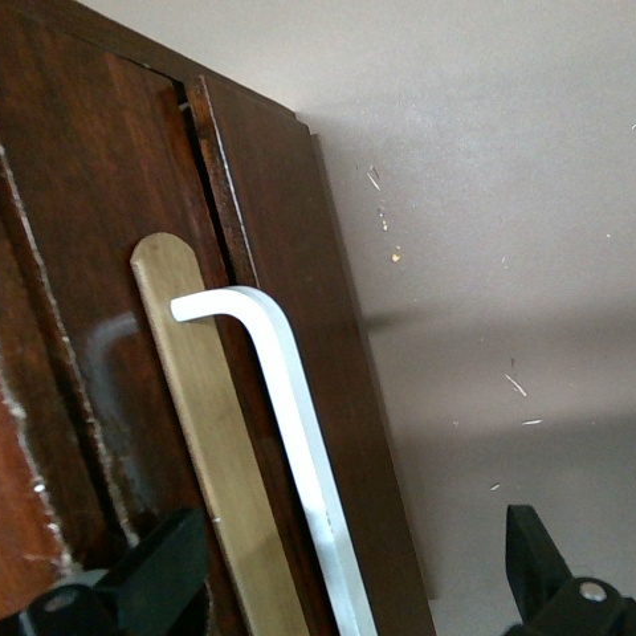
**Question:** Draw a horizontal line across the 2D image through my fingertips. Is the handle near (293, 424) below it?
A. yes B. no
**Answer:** B

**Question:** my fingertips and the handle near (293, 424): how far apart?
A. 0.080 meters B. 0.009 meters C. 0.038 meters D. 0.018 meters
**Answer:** C

